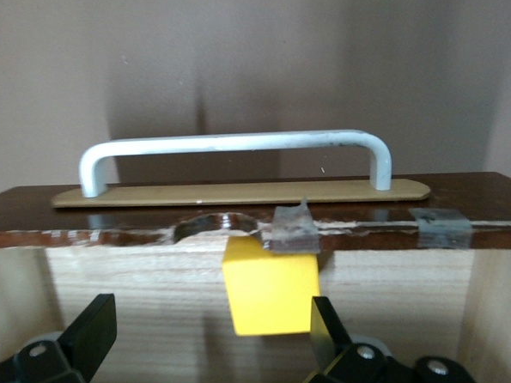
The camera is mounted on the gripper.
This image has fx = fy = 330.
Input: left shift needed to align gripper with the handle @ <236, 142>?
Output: no
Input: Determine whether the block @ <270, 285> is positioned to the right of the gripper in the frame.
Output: yes
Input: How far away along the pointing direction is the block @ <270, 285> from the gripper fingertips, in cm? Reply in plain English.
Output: The approach depth from the fingertips to the block @ <270, 285> is about 2.1 cm.
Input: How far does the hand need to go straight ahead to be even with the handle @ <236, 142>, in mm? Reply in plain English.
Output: Looking down the gripper's axis, the fingertips are behind the handle @ <236, 142> by 16 mm.
